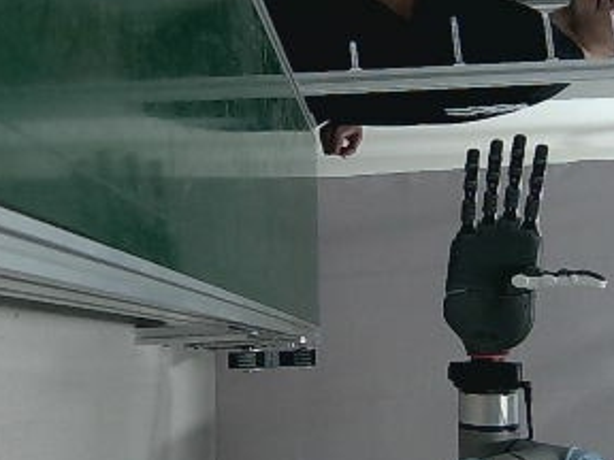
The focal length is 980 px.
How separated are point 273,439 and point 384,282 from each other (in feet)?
1.024

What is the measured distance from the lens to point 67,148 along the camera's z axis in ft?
1.202

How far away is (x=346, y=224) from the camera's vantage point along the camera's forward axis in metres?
1.628

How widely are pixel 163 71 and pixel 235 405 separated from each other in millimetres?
1154

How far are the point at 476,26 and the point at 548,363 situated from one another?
630 mm

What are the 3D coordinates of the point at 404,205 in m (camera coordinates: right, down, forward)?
(0.161, -0.041, 1.623)

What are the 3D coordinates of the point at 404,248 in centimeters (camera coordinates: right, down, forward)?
(16.0, 3.0, 161.3)

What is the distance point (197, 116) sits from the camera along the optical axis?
612 mm

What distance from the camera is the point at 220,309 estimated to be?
0.658m

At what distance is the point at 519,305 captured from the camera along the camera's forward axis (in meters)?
1.211

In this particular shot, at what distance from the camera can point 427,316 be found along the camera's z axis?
5.222ft

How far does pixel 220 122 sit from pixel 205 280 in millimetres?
129

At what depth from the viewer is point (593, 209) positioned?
157.1cm

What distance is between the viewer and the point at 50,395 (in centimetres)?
89.5

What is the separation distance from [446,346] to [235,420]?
36.4cm

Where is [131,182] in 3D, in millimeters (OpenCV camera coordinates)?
(-80, -22, 452)

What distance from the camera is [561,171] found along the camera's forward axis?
1.588 meters
